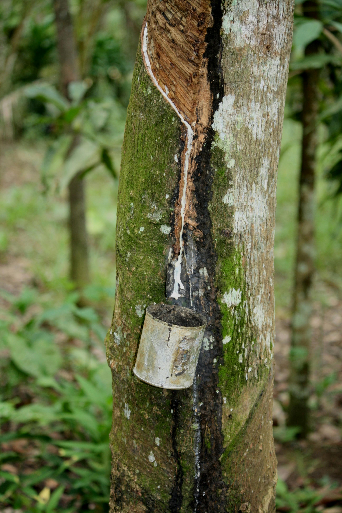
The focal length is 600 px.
For a two-finger grasp, how wide is the rusted tin can at pixel (169,346)?
A) 7.7 cm B) 12.0 cm
A
Figure out the length of the cup rim at pixel (179,325).
A) 24.5 cm B) 7.8 cm C) 4.4 cm D) 13.8 cm
B
